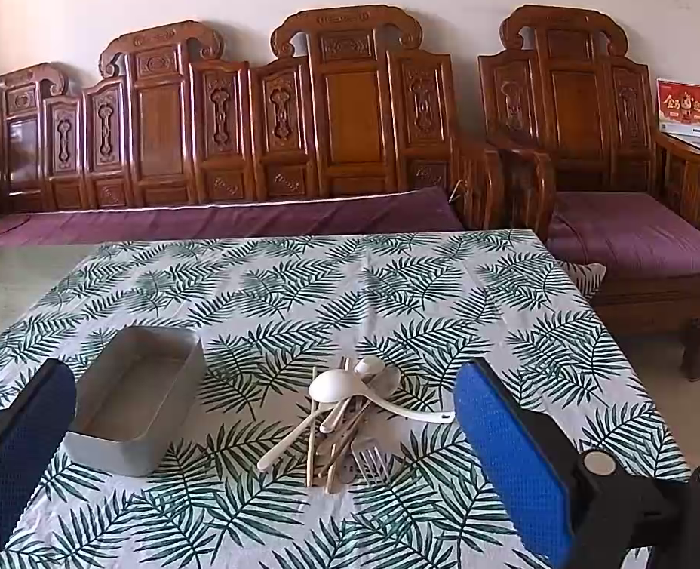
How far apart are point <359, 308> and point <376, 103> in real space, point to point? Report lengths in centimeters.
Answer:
It's about 99.8 centimeters.
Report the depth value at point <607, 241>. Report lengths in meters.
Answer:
The camera is 1.058 meters from point <607, 241>.
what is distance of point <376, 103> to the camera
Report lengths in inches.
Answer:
Somewhere near 58.0 inches.
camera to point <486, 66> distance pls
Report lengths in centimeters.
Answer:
I'd say 142.3 centimeters.
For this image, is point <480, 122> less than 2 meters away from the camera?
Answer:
Yes.
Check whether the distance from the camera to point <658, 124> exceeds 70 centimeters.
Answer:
Yes.
